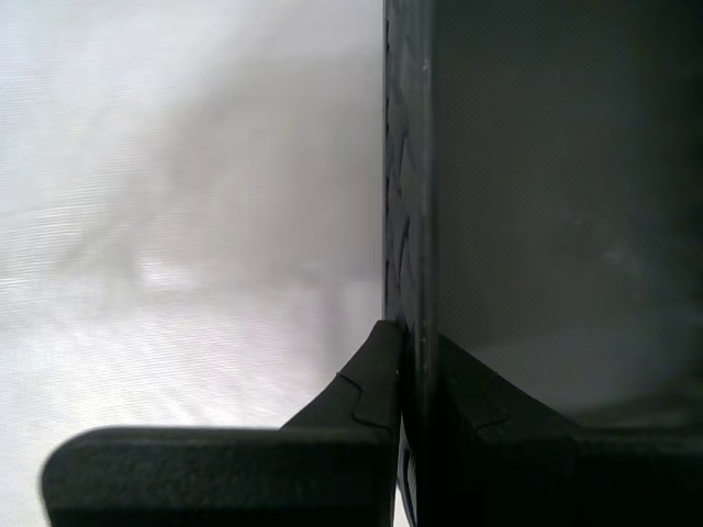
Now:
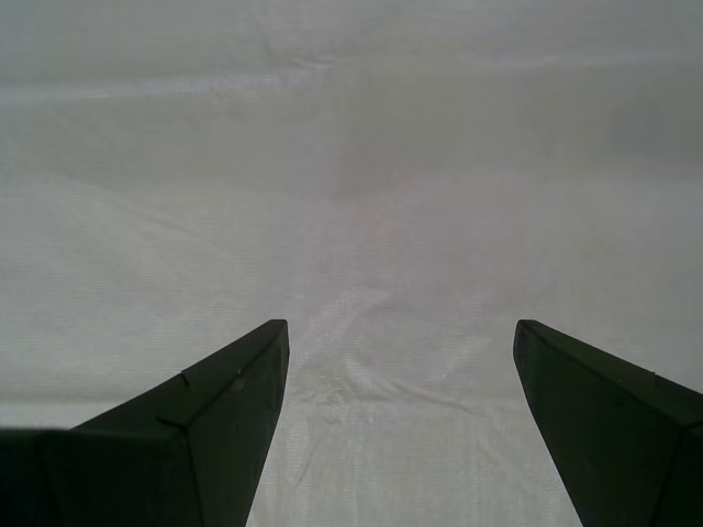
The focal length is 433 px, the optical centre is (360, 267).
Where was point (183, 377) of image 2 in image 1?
on the gripper
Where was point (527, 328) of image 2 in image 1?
on the gripper
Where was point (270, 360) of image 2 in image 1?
on the gripper
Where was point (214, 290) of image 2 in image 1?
out of view
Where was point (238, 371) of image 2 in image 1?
on the gripper
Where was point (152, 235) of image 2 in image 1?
out of view
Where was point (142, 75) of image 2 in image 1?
out of view
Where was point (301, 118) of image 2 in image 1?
out of view
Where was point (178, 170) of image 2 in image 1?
out of view
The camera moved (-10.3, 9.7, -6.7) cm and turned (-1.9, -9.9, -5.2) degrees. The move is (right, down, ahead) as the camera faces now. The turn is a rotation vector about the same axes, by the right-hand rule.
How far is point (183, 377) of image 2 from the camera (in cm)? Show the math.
Match in image 1: it moves with the camera, so can't triangulate
Estimated depth ~ 7.2 cm
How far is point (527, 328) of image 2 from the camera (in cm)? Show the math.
Match in image 1: it moves with the camera, so can't triangulate
Estimated depth ~ 9.9 cm
